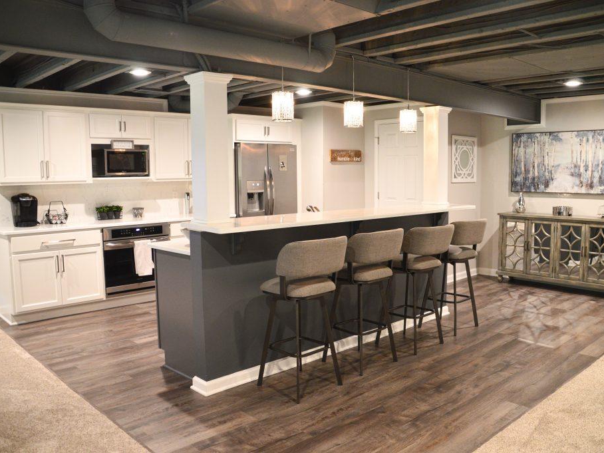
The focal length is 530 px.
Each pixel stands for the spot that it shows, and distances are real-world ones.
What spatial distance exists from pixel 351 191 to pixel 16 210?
4.07m

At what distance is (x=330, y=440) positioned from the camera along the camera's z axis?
2.95m

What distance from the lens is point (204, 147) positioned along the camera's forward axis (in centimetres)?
358

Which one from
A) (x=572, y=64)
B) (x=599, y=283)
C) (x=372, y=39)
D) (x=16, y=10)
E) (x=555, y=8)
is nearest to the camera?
(x=16, y=10)

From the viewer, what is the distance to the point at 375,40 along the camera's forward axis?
432 centimetres

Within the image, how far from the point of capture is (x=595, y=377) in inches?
150

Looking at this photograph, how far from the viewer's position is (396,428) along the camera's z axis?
3079 millimetres

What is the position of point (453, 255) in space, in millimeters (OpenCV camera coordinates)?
(1386, 267, 4758)

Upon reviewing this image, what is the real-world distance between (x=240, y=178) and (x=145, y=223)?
1332 mm

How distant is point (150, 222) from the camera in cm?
601

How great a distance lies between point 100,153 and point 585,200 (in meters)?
5.97

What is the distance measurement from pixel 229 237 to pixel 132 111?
310 cm

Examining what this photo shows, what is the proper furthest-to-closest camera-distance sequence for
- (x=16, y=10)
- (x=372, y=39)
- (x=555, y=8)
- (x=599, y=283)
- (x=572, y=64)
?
(x=599, y=283)
(x=572, y=64)
(x=372, y=39)
(x=555, y=8)
(x=16, y=10)

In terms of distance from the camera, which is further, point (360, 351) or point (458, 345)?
point (458, 345)

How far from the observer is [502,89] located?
6.14 m

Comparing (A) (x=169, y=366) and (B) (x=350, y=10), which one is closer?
(B) (x=350, y=10)

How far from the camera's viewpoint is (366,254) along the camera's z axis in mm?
3822

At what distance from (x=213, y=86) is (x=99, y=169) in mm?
2923

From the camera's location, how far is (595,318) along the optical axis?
211 inches

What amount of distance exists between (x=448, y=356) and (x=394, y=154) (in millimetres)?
3443

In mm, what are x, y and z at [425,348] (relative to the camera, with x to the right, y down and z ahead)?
(1048, 1039, 4440)

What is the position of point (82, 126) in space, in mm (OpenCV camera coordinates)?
(-2370, -1084, 5752)

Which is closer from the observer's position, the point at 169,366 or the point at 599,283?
the point at 169,366
